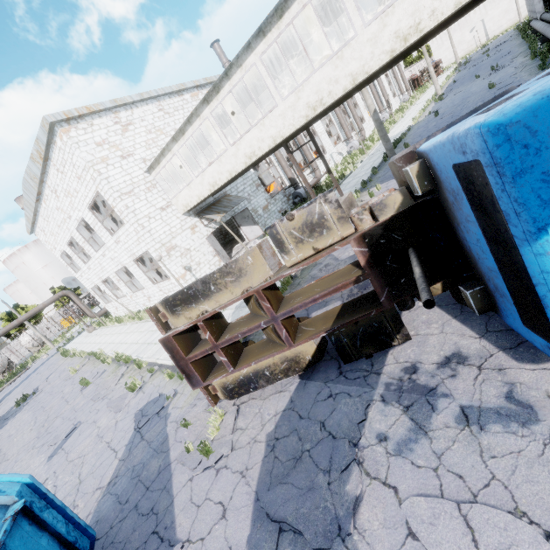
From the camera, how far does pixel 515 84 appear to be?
55.0 ft

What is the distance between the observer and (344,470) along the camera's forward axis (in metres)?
3.95

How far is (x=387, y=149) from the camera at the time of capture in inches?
742

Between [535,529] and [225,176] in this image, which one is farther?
[225,176]

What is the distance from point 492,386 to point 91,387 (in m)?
16.4

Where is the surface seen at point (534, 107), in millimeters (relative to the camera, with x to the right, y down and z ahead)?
(1993, -1282, 2154)

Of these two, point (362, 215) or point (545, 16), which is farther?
point (545, 16)

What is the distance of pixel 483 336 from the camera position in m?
4.47

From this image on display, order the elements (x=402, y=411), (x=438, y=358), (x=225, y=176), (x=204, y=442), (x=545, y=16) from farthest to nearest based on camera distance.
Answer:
1. (x=545, y=16)
2. (x=225, y=176)
3. (x=204, y=442)
4. (x=438, y=358)
5. (x=402, y=411)

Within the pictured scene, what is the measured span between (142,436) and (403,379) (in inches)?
275

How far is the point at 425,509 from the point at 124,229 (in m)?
17.6

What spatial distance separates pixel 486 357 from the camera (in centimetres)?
417

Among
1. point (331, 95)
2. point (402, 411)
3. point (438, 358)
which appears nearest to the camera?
point (402, 411)

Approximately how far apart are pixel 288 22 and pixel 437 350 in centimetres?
984

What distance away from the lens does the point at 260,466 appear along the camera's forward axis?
15.7ft

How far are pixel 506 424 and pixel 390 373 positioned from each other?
1.69 metres

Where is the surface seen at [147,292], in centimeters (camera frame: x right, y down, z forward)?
(-939, 129, 2054)

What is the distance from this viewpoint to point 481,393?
380cm

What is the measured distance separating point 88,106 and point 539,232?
1871 cm

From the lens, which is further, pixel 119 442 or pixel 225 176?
pixel 225 176

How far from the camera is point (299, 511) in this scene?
3763mm

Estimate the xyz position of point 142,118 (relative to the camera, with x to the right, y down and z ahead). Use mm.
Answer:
(-7798, -9174, 16408)

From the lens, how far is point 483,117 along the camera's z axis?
97.0 inches
